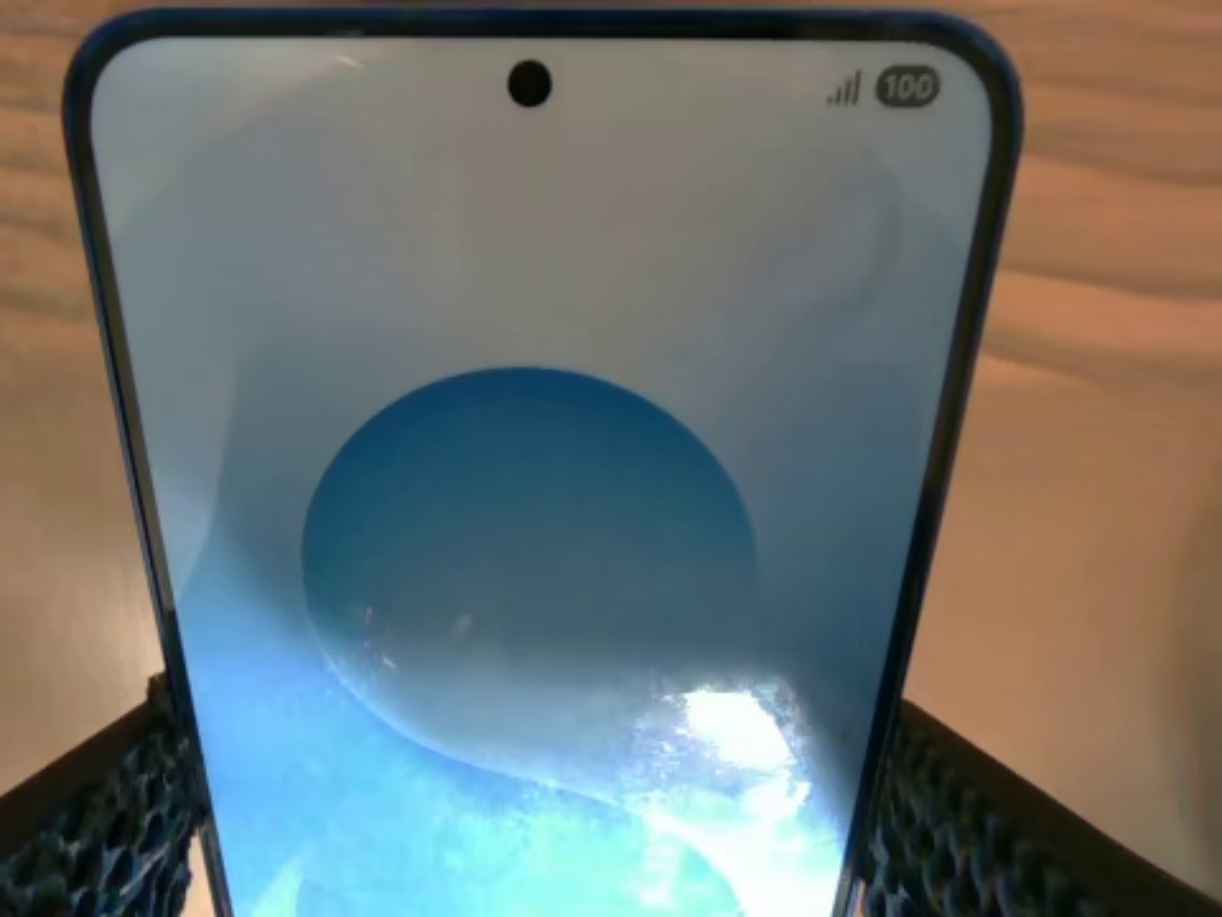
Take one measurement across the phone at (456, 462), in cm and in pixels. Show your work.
Actual size ≈ 7.6 cm
Edge pixels: (128, 462), (950, 462)
Size in the image = 950 − 128 = 822 px
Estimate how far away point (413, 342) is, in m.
0.07
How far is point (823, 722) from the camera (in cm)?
8.6
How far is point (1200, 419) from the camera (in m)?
0.20
